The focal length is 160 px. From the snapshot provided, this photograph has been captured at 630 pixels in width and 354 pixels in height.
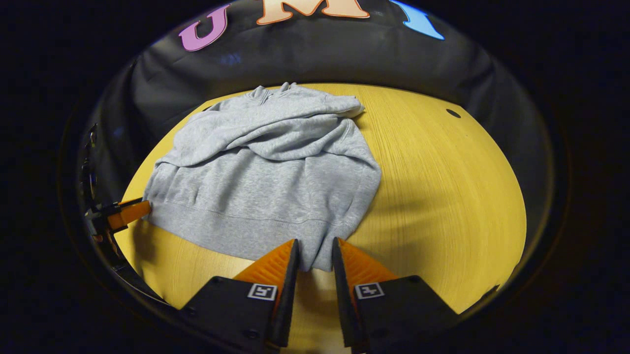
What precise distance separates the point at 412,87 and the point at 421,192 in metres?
0.511

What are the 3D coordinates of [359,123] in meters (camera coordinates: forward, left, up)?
(0.279, -0.084, 0.127)

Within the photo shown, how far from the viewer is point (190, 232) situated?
0.514 ft

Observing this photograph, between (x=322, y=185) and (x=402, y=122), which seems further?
(x=402, y=122)

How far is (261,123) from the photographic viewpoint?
217mm

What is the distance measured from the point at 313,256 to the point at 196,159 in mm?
260

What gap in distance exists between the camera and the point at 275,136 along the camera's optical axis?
223 millimetres

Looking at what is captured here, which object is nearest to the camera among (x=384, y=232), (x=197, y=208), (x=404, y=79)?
(x=384, y=232)

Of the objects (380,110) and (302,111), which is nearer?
(302,111)

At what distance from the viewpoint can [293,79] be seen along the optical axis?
1.489ft

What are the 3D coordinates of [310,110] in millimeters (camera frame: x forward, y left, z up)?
(220, 8, 123)

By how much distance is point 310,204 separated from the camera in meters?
0.184

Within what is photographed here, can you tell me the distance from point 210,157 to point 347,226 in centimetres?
25.0

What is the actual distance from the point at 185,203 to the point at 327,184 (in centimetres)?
22.3

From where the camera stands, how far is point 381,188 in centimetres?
19.1

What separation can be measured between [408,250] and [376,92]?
1.583ft

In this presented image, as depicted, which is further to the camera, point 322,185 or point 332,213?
point 322,185

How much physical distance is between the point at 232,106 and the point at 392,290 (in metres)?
0.519

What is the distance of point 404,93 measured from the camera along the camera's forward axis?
39.3 centimetres

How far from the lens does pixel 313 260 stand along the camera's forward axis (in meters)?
0.138

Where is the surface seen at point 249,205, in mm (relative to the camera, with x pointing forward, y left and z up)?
(187, 85, -35)

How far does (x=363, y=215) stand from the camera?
0.555 feet

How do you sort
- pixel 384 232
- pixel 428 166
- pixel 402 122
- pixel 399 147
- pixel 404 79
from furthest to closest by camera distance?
pixel 404 79 → pixel 402 122 → pixel 399 147 → pixel 428 166 → pixel 384 232
